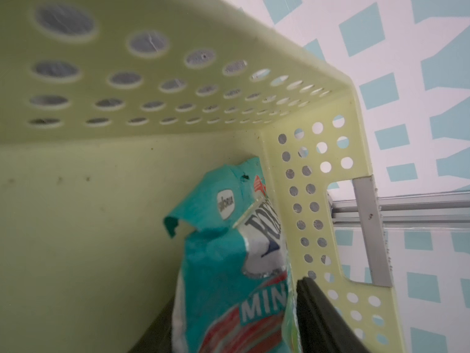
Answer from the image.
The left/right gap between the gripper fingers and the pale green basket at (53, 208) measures 72 mm left.
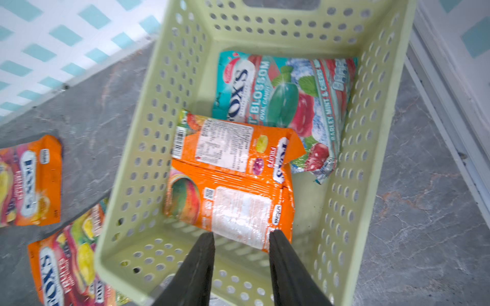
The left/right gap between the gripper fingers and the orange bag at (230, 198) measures 14 mm left.
